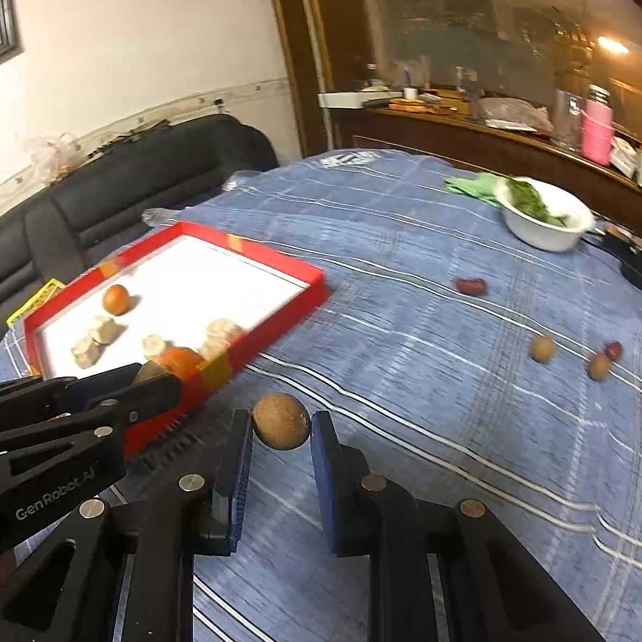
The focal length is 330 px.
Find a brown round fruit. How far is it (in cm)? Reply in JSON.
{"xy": [282, 422], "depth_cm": 11.3}
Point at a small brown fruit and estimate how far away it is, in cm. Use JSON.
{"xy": [543, 347], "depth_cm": 19.3}
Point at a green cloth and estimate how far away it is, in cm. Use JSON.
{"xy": [480, 188], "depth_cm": 42.1}
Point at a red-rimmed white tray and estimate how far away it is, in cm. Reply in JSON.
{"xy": [190, 275], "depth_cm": 36.1}
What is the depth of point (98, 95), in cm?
92.4
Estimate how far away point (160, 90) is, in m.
1.052
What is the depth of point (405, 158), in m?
0.542
